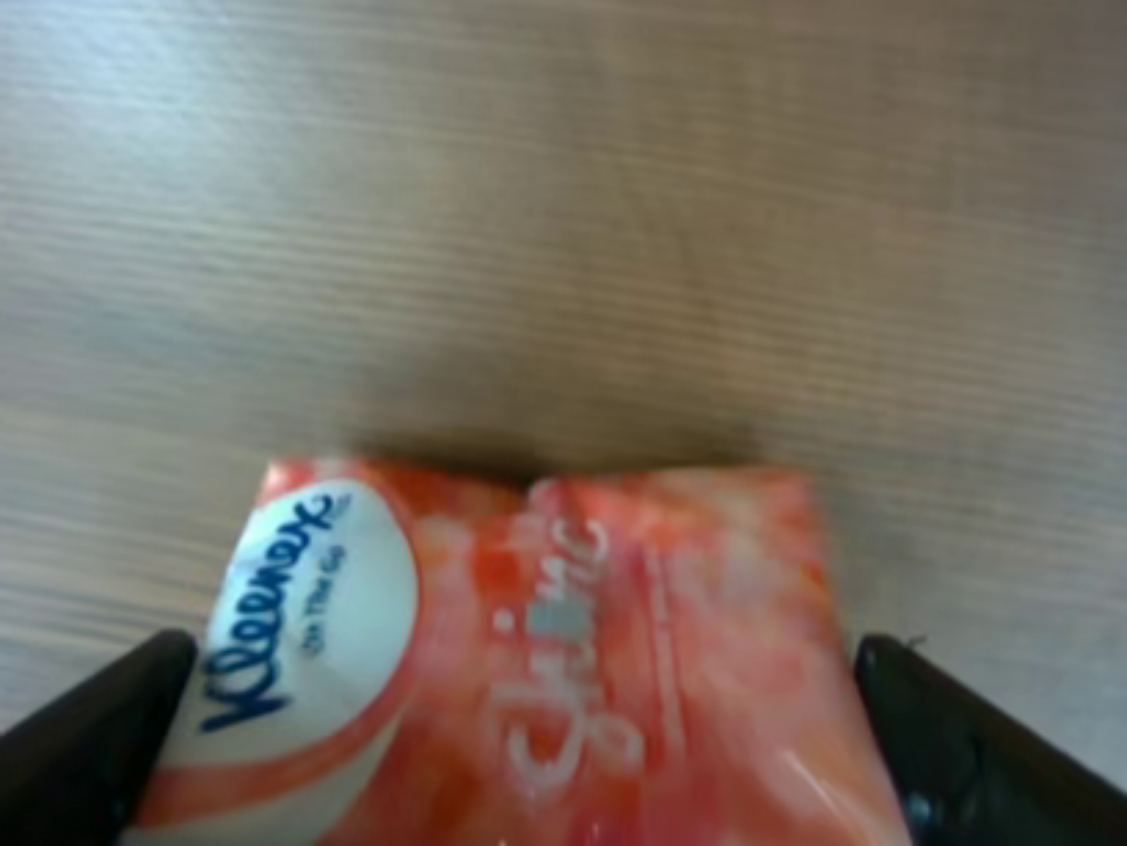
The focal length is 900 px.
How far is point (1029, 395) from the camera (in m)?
0.13
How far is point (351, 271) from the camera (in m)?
0.14
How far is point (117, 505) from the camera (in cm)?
14.9
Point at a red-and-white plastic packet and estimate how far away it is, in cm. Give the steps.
Location: (513, 668)
Edges: (202, 653), (841, 653)
Span in pixels = 841 - 202 = 639 px
Real span: about 6.3 cm
Depth = focal length * real span / span in pixels = 900 * 6.3 / 639 = 8.9 cm
